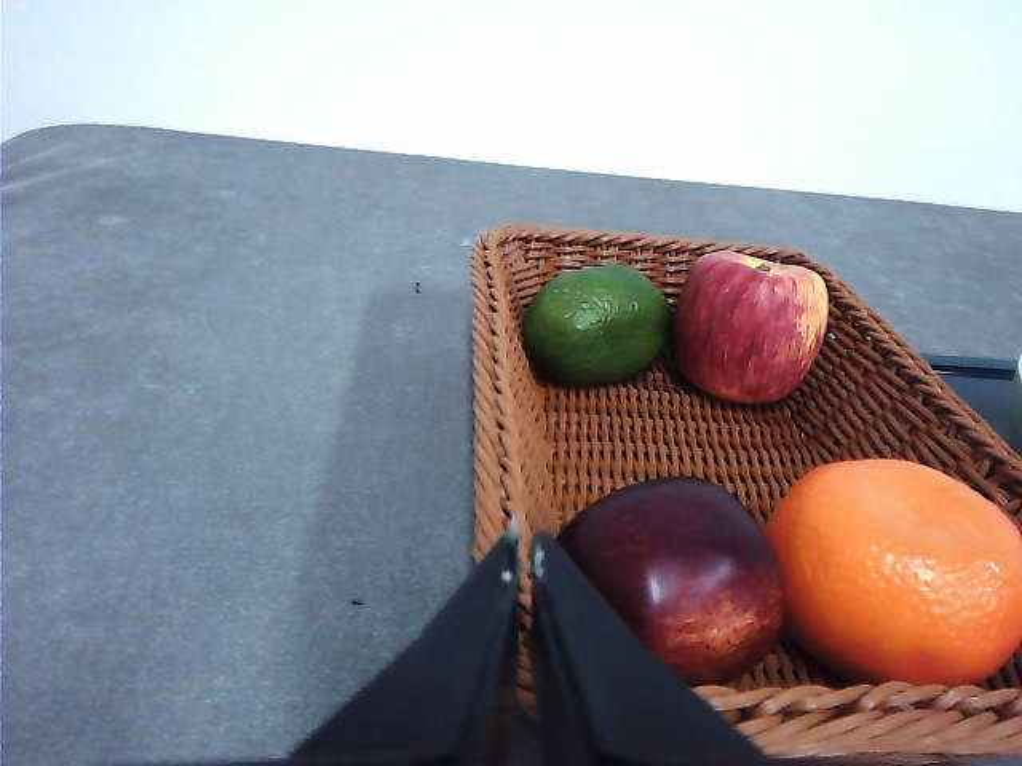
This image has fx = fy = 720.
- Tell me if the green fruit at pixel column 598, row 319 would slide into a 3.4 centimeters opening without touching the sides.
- no
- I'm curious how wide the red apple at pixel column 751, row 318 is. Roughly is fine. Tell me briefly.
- 7 centimeters or so.
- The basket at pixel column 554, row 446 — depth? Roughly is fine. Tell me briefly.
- About 32 centimeters.
